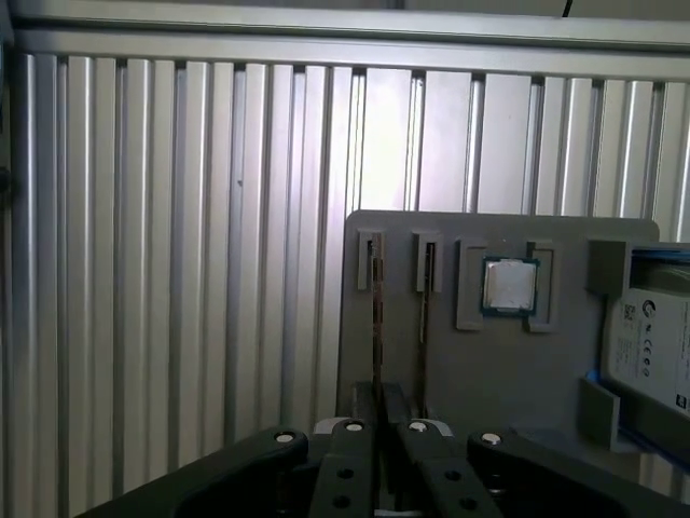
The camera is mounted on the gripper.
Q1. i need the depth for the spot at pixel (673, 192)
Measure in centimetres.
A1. 28.3

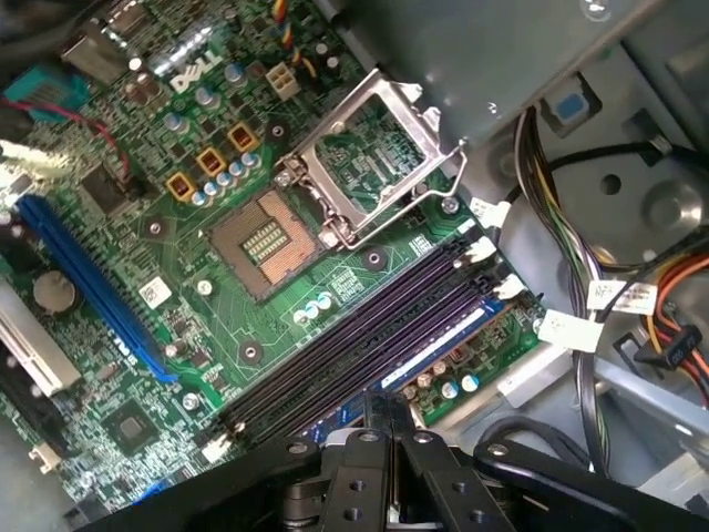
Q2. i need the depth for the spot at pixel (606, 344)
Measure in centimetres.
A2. 21.2

